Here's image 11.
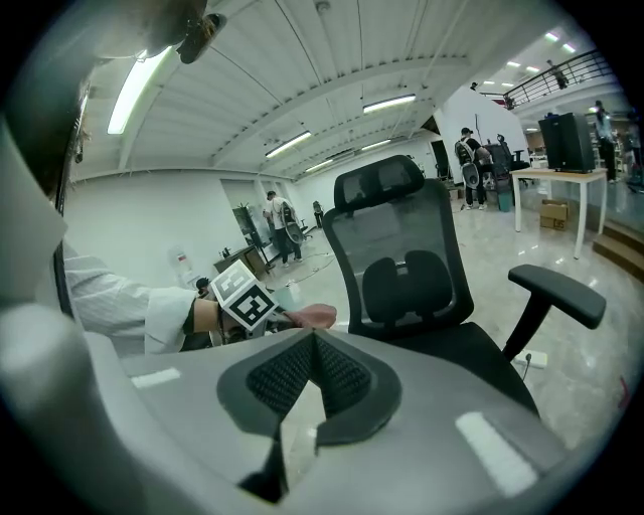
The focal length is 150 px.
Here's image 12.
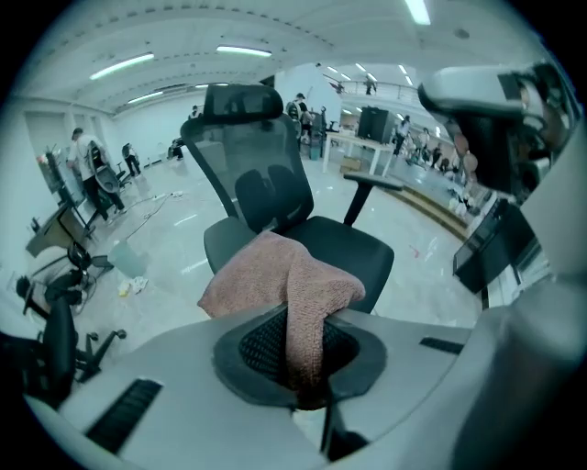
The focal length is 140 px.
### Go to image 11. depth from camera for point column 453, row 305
1.4 feet

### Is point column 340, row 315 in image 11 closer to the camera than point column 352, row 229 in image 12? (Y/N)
N

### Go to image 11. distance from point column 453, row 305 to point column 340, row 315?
3.5 feet

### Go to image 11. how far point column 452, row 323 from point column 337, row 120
15.1 feet

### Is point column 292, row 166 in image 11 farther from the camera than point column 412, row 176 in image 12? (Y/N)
Y

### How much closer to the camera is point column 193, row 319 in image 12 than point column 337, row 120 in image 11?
8.1 feet

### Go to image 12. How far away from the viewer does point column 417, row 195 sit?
6.6 feet

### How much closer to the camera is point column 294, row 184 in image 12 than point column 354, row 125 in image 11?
8.8 feet

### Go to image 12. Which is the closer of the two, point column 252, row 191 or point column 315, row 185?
point column 252, row 191

